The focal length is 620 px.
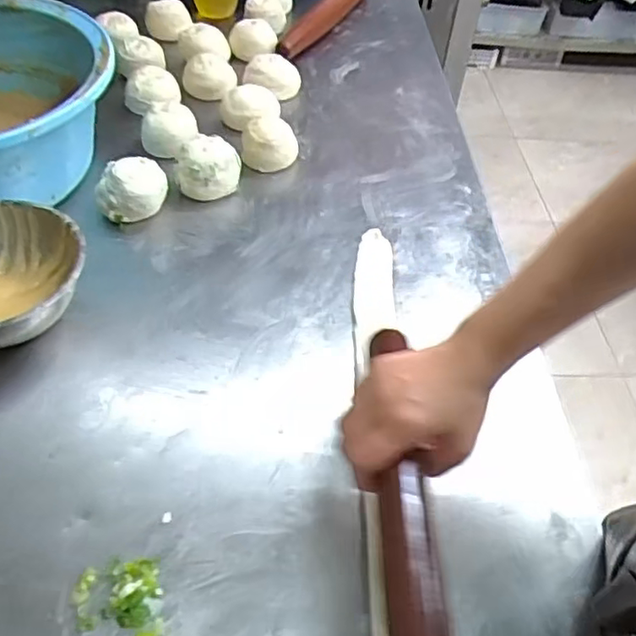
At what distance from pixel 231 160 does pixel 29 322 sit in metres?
0.321

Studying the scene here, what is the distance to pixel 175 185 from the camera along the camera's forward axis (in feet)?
2.472

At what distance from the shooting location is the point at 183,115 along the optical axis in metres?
0.823

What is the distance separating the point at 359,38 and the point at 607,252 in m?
0.827

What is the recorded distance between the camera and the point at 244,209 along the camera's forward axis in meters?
0.751

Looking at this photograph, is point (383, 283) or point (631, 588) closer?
point (631, 588)

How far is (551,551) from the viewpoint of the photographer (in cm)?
47.4

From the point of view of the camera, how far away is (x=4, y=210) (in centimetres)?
61.3

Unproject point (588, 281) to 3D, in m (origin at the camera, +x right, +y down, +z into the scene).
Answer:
(0.183, -0.025, 0.418)

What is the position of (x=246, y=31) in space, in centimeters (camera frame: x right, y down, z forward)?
(-12.1, -48.1, 103.5)

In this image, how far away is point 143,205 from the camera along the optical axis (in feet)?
2.282

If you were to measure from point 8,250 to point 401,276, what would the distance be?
0.412m

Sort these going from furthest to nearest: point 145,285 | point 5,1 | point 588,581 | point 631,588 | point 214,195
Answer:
point 5,1 → point 214,195 → point 145,285 → point 588,581 → point 631,588

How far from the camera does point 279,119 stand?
0.827m

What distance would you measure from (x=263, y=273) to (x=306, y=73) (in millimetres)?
471

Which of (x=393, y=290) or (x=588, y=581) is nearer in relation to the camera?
(x=588, y=581)

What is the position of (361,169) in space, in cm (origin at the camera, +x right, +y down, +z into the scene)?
(5.7, -19.7, 81.7)

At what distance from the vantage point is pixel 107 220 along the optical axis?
71.4cm

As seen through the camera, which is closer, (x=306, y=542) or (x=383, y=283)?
(x=306, y=542)

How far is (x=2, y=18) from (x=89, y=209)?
0.340m

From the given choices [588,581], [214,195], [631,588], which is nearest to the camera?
[631,588]

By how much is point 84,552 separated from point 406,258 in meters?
0.439

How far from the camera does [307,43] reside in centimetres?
106.6
